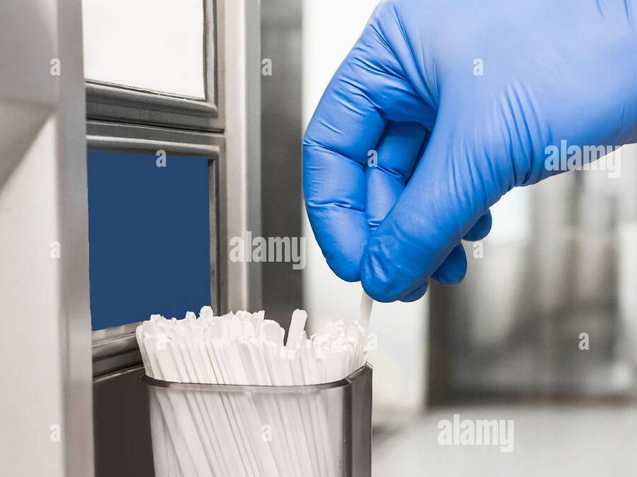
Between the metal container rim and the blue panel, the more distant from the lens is the blue panel.
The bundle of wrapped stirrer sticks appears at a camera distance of 0.45 meters.
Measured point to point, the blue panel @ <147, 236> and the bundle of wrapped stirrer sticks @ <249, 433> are 0.12 meters apart.
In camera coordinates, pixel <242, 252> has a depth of 0.59 meters.
